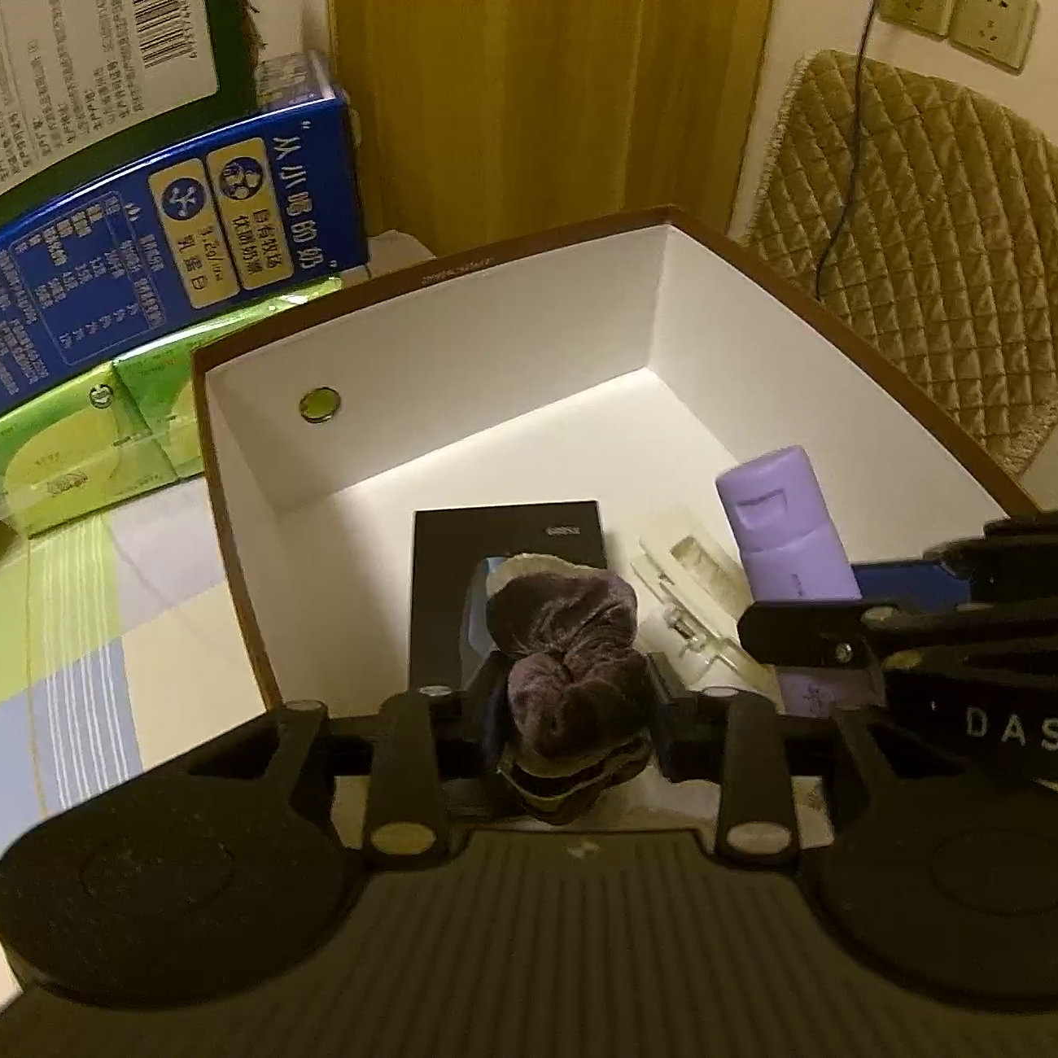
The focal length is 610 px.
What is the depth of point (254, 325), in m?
0.215
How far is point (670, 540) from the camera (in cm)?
27.9
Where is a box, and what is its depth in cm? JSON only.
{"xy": [614, 361], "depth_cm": 35.9}
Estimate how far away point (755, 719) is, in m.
0.090
